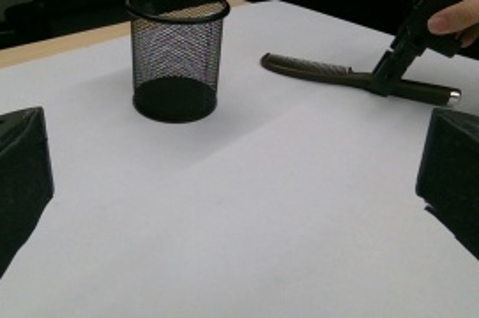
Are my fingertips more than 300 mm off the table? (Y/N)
N
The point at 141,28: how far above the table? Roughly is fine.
85 mm
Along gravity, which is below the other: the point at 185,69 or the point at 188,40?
the point at 185,69
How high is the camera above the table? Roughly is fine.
198 mm
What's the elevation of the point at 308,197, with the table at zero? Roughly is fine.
0 mm
